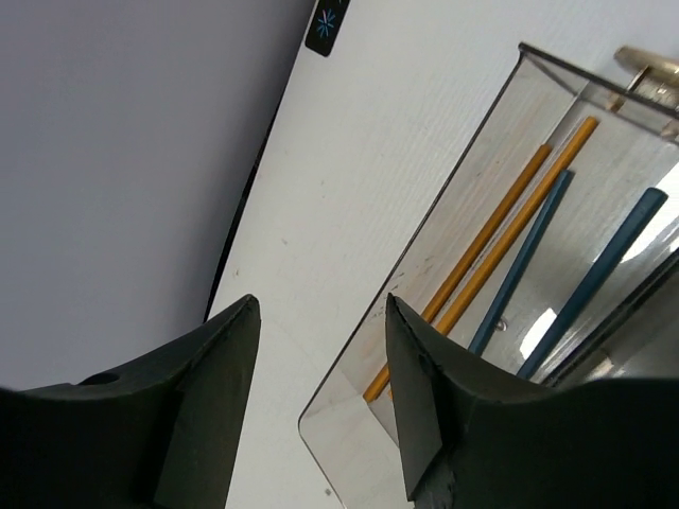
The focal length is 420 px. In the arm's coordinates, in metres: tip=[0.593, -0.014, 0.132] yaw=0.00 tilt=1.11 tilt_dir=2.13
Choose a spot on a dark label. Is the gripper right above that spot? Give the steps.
Dark label: pixel (327, 23)
Spot straight below the gripper: (475, 289)
Gap right in the picture ~ -0.118 m
Gap up in the picture ~ 0.186 m
Picture right, in the arm's axes = (cos(yaw), sin(yaw)) = (cos(0.00), sin(0.00)) = (1.000, 0.000)
Picture up, in the arm's axes = (-sin(yaw), cos(yaw)) = (0.000, 1.000)
Move = gap right * picture right + gap up * picture up = -0.118 * (1.000, 0.000) + 0.186 * (0.000, 1.000) = (-0.118, 0.186) m
New position = tip + move = (0.593, -0.014) + (-0.118, 0.186) = (0.475, 0.172) m
Distance to move = sqrt((-0.118)**2 + 0.186**2) = 0.220 m
Lined up (within 0.02 m)? 0.220 >= 0.02, so no
